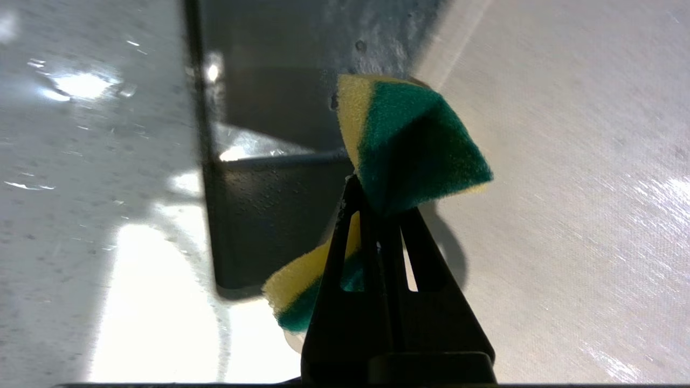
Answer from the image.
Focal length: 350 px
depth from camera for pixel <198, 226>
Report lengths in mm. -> 215 mm
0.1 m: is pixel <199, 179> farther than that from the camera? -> yes
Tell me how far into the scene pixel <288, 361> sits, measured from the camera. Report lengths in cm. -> 28.9 cm
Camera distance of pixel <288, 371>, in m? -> 0.292 m
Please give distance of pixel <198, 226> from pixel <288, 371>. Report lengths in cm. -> 15.4 cm
